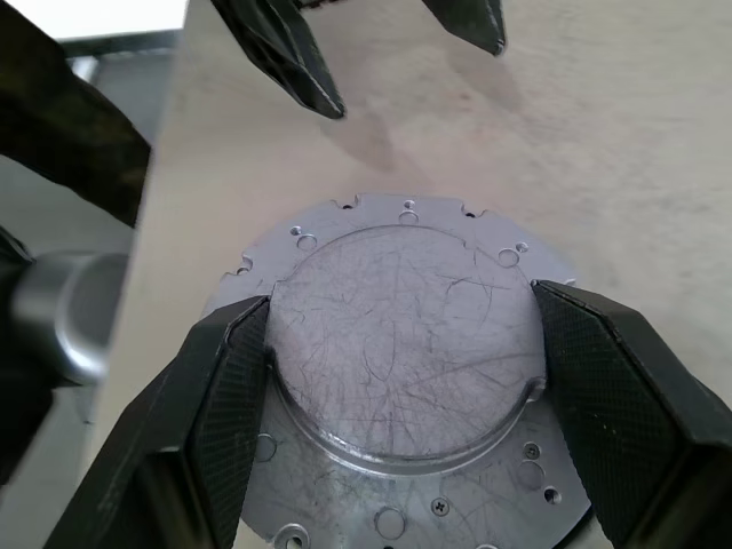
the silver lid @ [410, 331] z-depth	9.5 cm.
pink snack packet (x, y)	No pink snack packet in this image.
